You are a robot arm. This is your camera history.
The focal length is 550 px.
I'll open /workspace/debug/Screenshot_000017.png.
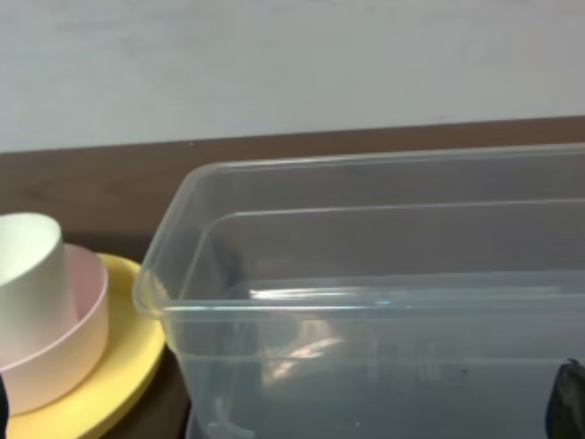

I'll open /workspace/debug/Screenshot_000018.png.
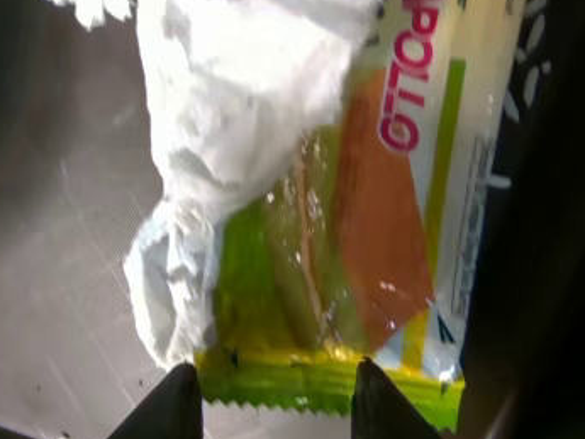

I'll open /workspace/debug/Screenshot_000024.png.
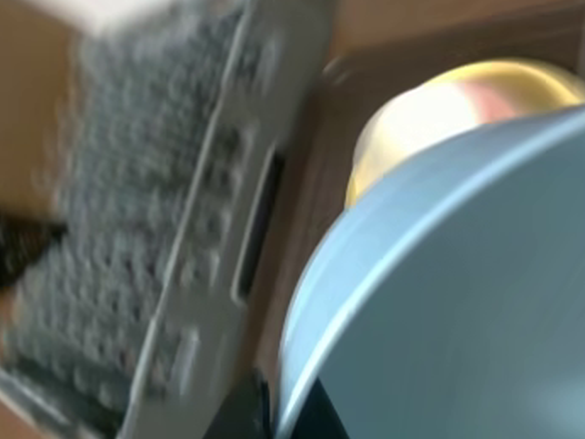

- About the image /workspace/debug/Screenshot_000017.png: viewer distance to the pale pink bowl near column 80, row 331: 30.2cm
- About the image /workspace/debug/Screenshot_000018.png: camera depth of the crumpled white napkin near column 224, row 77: 8.5cm
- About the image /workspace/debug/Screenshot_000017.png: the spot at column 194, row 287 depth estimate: 29.7cm
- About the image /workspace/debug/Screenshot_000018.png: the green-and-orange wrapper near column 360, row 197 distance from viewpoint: 9.9cm
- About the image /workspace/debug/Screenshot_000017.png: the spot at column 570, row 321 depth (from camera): 21.7cm
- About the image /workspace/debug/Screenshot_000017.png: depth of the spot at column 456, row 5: 52.9cm
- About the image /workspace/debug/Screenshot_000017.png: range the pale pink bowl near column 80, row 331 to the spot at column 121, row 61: 36.9cm
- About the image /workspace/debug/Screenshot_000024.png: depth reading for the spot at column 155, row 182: 70.2cm
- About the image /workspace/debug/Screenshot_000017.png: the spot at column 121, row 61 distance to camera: 58.0cm
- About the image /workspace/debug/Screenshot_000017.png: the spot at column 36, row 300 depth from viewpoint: 28.2cm
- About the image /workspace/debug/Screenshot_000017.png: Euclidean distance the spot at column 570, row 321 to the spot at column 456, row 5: 40.0cm
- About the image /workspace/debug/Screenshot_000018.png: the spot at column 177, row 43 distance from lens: 8.3cm
